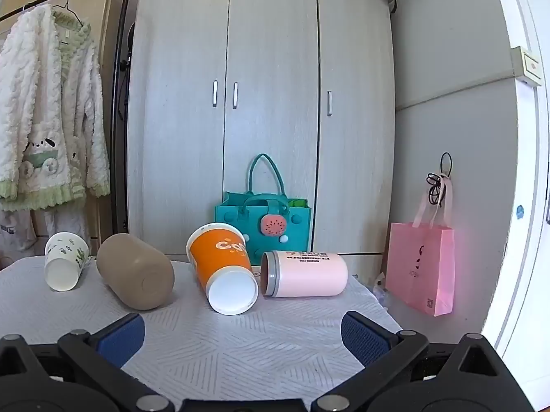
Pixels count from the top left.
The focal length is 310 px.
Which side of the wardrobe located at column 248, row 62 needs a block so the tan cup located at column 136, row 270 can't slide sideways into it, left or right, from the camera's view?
left

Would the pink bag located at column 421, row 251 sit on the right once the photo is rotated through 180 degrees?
no

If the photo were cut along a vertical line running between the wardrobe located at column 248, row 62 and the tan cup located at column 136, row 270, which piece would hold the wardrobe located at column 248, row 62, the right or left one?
right

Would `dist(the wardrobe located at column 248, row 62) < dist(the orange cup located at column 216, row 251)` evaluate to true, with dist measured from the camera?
no

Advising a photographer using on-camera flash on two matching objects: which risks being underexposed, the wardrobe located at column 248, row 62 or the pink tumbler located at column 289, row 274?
the wardrobe

